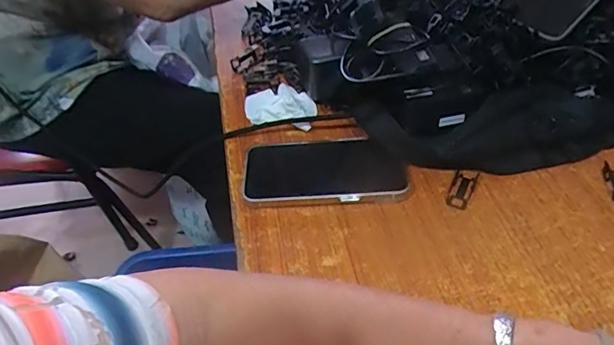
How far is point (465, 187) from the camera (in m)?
0.41
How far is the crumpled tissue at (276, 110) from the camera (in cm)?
49.4
